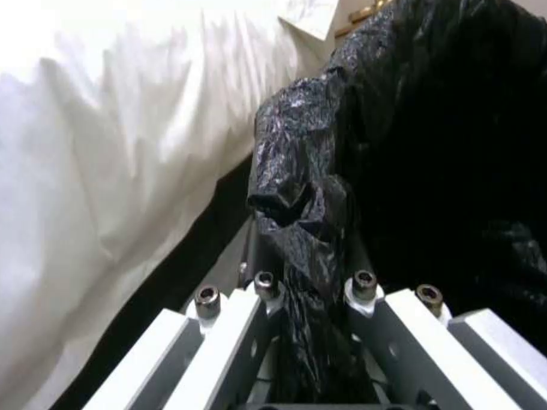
sensor-to-spot at (222, 275) distance - 54.5 centimetres
depth order the spot at (153, 30) vs the spot at (18, 154) - farther - The spot at (153, 30)
sensor-to-spot at (251, 40) distance - 64.2 centimetres
camera depth of the spot at (158, 84) - 38.4 centimetres
depth diff the spot at (170, 255) - the spot at (50, 234) - 17.6 centimetres
est. distance the spot at (222, 275) to the spot at (251, 40) - 38.3 centimetres
